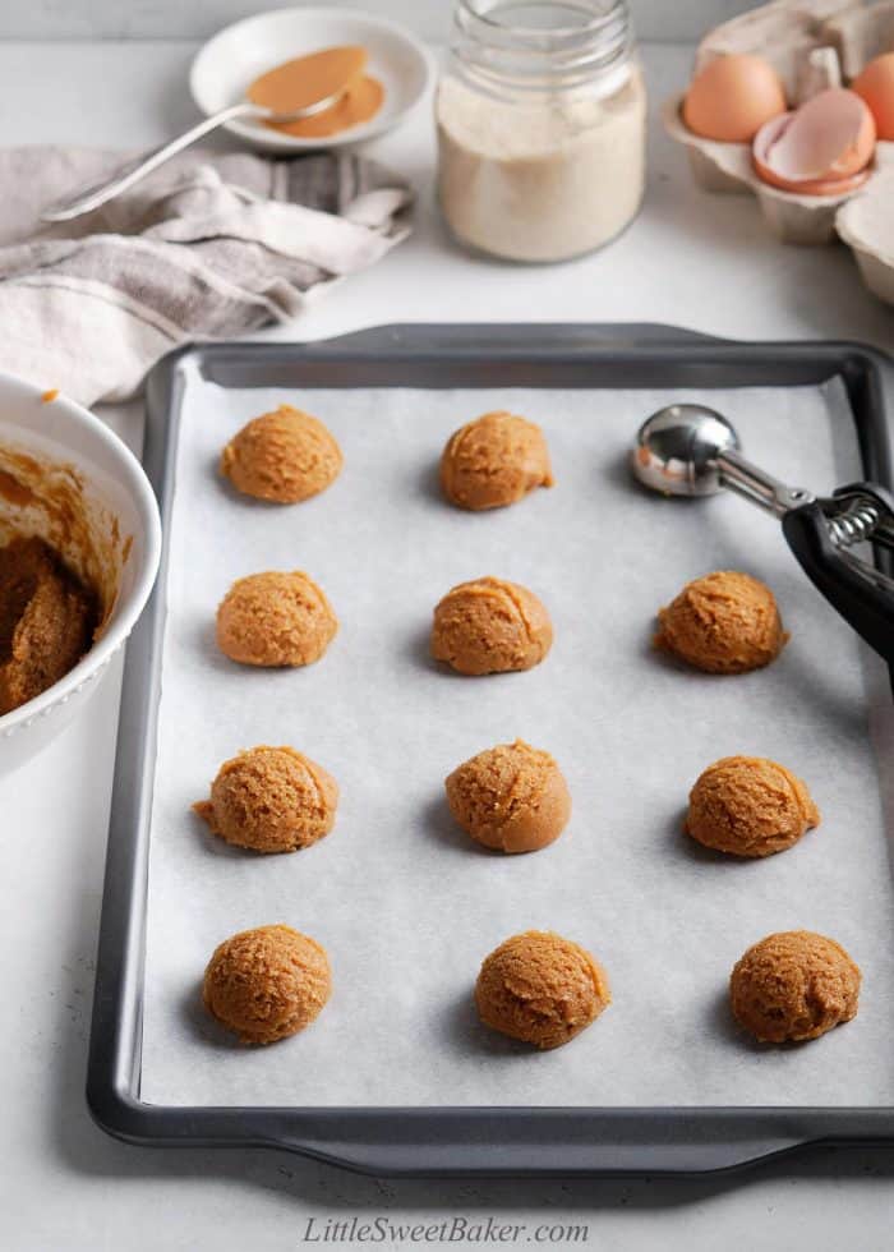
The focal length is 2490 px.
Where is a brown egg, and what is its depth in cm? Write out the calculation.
Pixel: (733, 99)
Edges: (685, 122), (778, 77)
Span in pixels = √((778 - 685)² + (122 - 77)²) = 103 px
Real span ≈ 4.4 cm
Distance = focal length · real span / span in pixels = 2490 · 4.4 / 103 = 106.4 cm
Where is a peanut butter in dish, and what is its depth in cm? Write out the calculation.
Pixel: (319, 87)
Edges: (249, 99), (382, 86)
Span in pixels = √((382 - 249)² + (99 - 86)²) = 134 px
Real span ≈ 5.9 cm
Distance = focal length · real span / span in pixels = 2490 · 5.9 / 134 = 109.6 cm
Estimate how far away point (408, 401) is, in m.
1.010
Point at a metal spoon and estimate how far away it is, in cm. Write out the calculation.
Pixel: (166, 153)
Edges: (41, 215), (345, 87)
Span in pixels = √((345 - 41)² + (215 - 87)²) = 330 px
Real span ≈ 14.1 cm
Distance = focal length · real span / span in pixels = 2490 · 14.1 / 330 = 106.4 cm
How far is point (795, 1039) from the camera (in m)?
0.823
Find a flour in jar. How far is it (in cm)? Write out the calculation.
Pixel: (540, 167)
Edges: (438, 178), (643, 157)
Span in pixels = √((643 - 438)² + (178 - 157)²) = 206 px
Real span ≈ 8.5 cm
Distance = focal length · real span / span in pixels = 2490 · 8.5 / 206 = 102.7 cm
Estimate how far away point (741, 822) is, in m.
0.861
